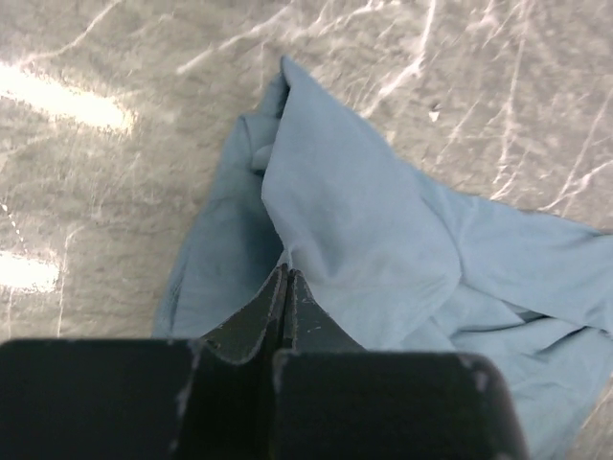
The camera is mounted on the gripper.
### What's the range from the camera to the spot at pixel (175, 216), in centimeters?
22.6

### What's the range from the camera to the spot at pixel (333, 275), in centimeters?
25.2

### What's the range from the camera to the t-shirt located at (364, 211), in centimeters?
25.5

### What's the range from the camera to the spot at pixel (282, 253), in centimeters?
24.2

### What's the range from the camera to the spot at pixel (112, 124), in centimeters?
20.4

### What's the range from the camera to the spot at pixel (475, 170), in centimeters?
33.1

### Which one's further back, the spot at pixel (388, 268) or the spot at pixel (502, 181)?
spot at pixel (502, 181)

